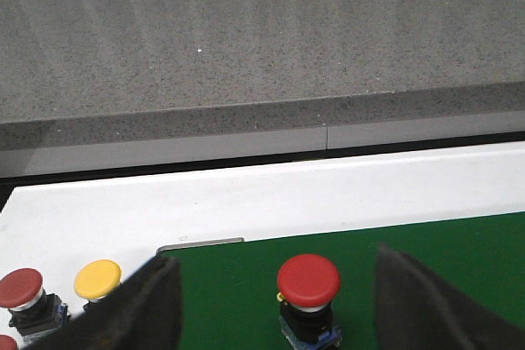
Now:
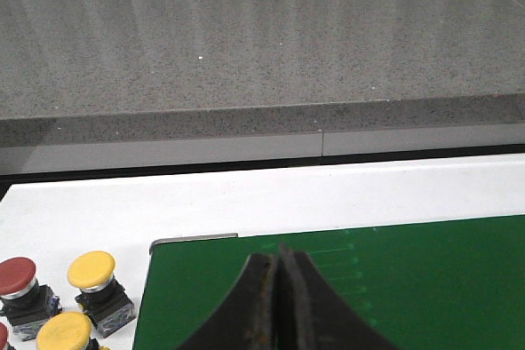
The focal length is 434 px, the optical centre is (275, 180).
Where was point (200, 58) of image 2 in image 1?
[199, 51]
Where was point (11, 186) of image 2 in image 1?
[14, 189]
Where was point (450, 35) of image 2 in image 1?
[456, 18]
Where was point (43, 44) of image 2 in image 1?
[38, 40]
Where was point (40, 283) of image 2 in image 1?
[47, 293]
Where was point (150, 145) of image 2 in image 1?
[152, 144]
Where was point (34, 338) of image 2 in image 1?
hidden
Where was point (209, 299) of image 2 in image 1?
[217, 309]
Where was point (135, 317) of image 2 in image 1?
hidden
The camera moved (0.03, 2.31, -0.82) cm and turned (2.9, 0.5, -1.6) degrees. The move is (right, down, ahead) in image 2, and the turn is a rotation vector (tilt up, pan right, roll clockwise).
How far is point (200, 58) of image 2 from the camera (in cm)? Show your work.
Same point in image 1: (199, 51)
Lens distortion: small
Without the rotation = (199, 51) rotated by (-2.9, -0.5, 1.6) degrees = (199, 72)
Shift in y = 72 - 58 = 14 px
Pixels from centre = 72 - 180 = -108 px
Depth = (focal length * move down - pixels from centre * move ahead) / shift = (434 * 2.31 - (-108) * (-0.82)) / 14 = (1002.54 - 88.56) / 14 = 913.98 / 14 = 65.3 cm
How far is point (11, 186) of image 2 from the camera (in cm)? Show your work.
Same point in image 1: (14, 189)
Lens distortion: small
Without the rotation = (14, 189) rotated by (-2.9, -0.5, 1.6) degrees = (8, 204)
Shift in y = 204 - 186 = 18 px
Pixels from centre = 204 - 180 = 24 px
Depth = (focal length * move down - pixels from centre * move ahead) / shift = (434 * 2.31 - 24 * (-0.82)) / 18 = (1002.54 - (-19.68)) / 18 = 1022.22 / 18 = 56.8 cm
